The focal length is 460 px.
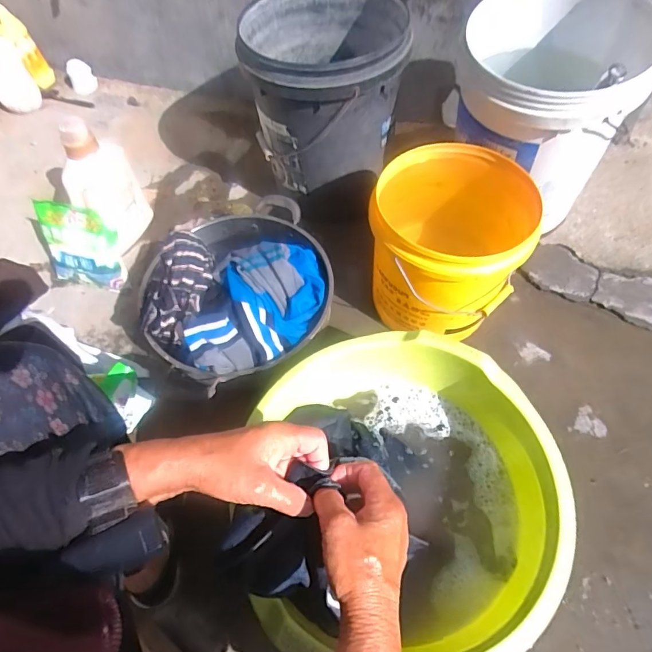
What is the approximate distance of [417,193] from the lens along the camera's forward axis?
84.0cm

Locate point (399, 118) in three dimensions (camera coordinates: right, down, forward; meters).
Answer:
(0.194, -0.551, 1.217)

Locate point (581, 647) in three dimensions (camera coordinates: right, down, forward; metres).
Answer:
(0.346, 0.435, 0.620)

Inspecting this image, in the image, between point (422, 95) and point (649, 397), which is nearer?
point (649, 397)

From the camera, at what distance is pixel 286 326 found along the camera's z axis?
2.528 feet

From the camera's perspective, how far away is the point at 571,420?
2.619ft

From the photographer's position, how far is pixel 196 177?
1.19 meters

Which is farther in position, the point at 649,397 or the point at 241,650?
the point at 649,397

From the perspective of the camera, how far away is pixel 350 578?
328mm

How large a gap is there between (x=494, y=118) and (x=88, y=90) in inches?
48.65

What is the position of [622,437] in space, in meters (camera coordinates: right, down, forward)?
(0.503, 0.189, 0.778)

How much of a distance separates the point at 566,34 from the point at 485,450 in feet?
2.51

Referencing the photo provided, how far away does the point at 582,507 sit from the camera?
0.72m

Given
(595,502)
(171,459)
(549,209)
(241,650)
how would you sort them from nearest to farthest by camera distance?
(171,459) → (241,650) → (595,502) → (549,209)

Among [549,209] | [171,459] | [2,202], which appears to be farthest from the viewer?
[2,202]

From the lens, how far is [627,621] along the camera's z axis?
0.64 m

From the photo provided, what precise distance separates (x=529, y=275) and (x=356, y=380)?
19.15 inches

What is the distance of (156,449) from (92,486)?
50 mm

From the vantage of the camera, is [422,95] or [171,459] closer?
[171,459]

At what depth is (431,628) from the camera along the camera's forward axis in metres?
0.57

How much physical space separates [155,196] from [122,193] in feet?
0.43

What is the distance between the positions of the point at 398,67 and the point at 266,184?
0.57 m

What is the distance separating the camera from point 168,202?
1.14 meters
